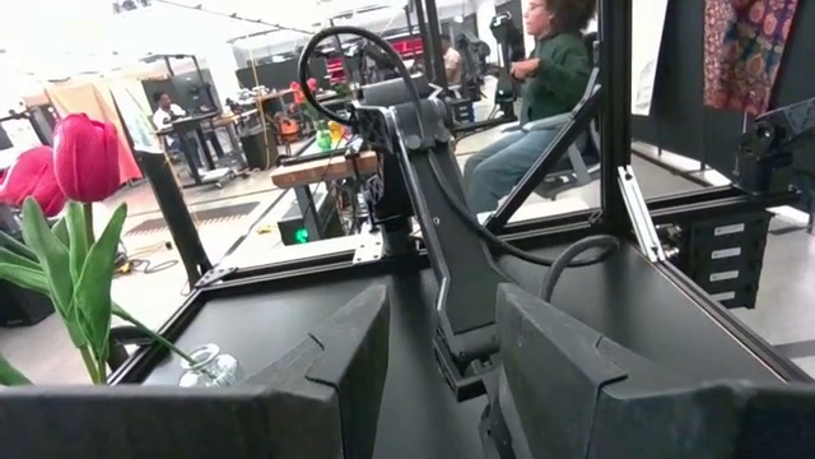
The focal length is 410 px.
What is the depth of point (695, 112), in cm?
282.9
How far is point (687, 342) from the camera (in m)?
0.426
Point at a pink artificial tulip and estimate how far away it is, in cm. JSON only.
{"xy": [85, 140], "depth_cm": 21.4}
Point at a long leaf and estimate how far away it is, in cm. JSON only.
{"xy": [92, 298], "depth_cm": 24.4}
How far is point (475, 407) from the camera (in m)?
0.404
